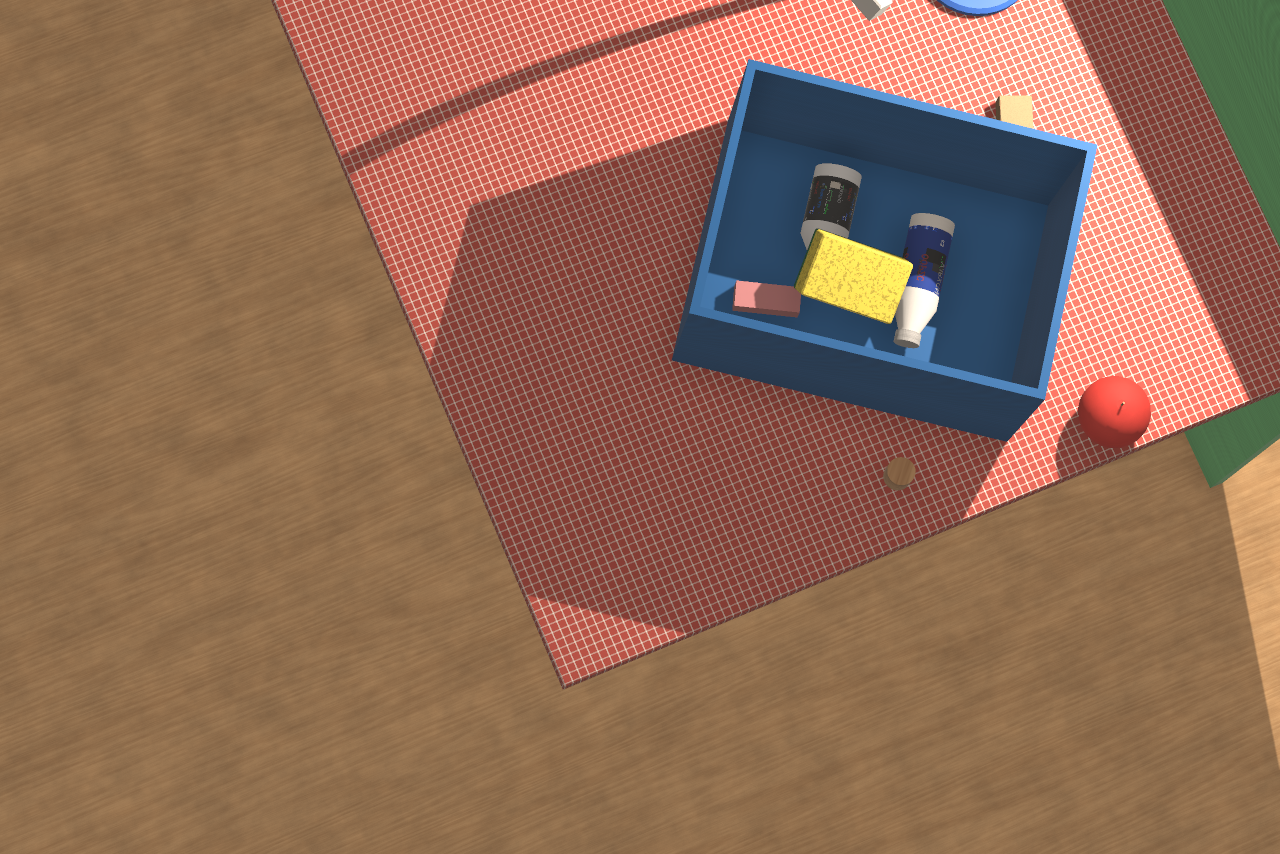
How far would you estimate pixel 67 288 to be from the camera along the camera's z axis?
4.482 m

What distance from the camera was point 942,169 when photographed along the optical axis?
3763 millimetres

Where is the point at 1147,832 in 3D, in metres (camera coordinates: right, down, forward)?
(0.697, 0.557, 4.436)

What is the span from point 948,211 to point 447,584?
1014mm

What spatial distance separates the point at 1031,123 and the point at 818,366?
434 millimetres

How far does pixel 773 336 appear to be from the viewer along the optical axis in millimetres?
3528

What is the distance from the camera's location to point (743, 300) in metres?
3.724

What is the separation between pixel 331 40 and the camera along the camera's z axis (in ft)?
12.401

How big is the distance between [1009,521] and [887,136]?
970mm

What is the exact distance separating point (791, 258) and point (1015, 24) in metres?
0.402

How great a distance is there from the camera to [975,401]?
3.598m

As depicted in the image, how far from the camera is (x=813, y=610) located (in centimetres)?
446.6

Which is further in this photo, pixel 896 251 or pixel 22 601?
pixel 22 601

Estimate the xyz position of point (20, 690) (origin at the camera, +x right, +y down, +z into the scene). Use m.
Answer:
(-0.836, 0.356, 4.358)

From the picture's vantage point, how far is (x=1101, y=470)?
14.897ft

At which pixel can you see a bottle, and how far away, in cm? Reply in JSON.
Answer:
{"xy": [923, 275], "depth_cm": 371.7}

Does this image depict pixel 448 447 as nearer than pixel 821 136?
No

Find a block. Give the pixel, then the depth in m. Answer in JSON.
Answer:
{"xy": [766, 299], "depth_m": 3.726}
